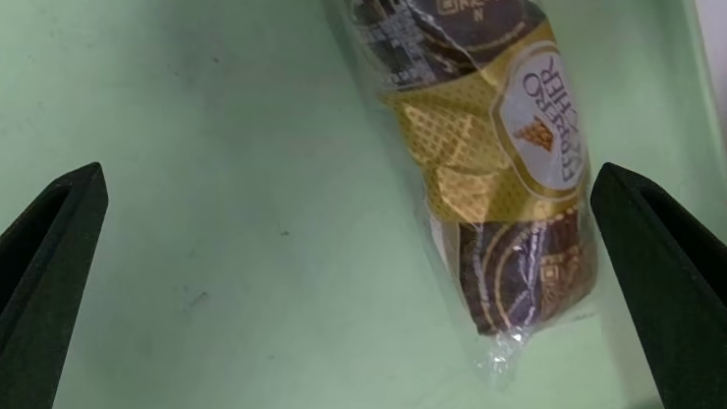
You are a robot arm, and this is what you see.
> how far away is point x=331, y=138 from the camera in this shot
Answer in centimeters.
17.8 centimeters
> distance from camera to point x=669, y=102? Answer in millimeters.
193 millimeters
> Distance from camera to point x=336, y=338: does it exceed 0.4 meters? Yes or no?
no
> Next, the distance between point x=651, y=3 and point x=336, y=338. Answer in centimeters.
13.0 centimeters
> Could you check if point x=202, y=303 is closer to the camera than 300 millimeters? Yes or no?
yes
